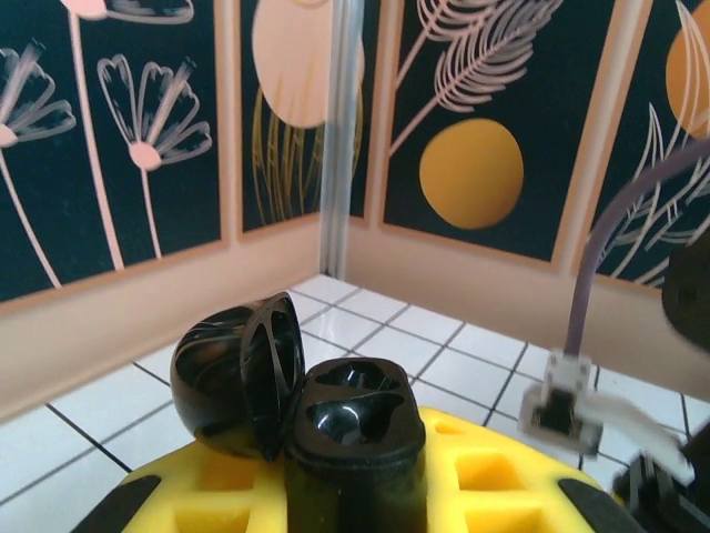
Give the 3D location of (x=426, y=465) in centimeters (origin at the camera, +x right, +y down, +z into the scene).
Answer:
(1.1, 3.0, 6.6)

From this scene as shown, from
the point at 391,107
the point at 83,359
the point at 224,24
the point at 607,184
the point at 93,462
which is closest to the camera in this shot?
the point at 93,462

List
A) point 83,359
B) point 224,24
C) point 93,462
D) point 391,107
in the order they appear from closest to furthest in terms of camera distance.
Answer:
point 93,462 < point 83,359 < point 224,24 < point 391,107

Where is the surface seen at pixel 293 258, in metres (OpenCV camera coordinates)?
(-0.112, -0.020, 0.831)

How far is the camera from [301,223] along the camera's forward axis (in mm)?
826

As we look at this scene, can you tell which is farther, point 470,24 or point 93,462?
point 470,24

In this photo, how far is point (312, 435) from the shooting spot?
0.208 ft

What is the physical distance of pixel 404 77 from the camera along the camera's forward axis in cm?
74.5

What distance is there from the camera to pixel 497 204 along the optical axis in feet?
2.362

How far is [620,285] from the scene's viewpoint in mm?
651

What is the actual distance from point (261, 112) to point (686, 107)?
580 millimetres

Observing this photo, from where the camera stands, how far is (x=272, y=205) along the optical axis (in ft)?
2.454

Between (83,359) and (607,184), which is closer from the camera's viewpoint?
(83,359)

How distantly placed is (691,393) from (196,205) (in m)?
0.763

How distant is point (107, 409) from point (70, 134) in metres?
0.294

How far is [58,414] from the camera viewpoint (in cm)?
45.6

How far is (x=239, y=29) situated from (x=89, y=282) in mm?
386

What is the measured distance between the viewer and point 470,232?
756mm

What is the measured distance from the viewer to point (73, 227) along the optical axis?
482 millimetres

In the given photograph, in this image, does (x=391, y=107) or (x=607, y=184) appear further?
(x=391, y=107)

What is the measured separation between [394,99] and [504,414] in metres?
0.542

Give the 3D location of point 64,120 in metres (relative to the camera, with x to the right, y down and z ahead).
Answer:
(-0.296, -0.153, 0.447)

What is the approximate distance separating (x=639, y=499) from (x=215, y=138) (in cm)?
60.0
